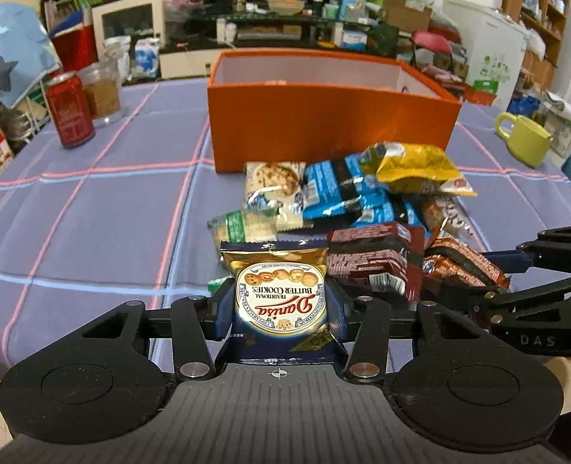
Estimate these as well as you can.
Compare the depth of the green mug seen at (525, 139) and the open orange box seen at (327, 127); which is closer to the camera? Use a full sentence.
In the depth comparison of the green mug seen at (525, 139) and the open orange box seen at (327, 127), the closer one is the open orange box.
What's the camera's distance to the red can seen at (68, 109)? [cm] Use a full sentence.
The estimated depth of the red can seen at (68, 109) from the camera is 30.5 cm.
From this vantage point, how far off is the purple checked tablecloth seen at (83, 216)? [cm] Use a full sentence.
The purple checked tablecloth seen at (83, 216) lies at roughly 25.2 cm from the camera.
If I drew a straight line from the purple checked tablecloth seen at (83, 216) to the green mug seen at (525, 139), how long would it be? [cm] Use a full sentence.
Going straight from the purple checked tablecloth seen at (83, 216) to the green mug seen at (525, 139) covers 69.2 cm.
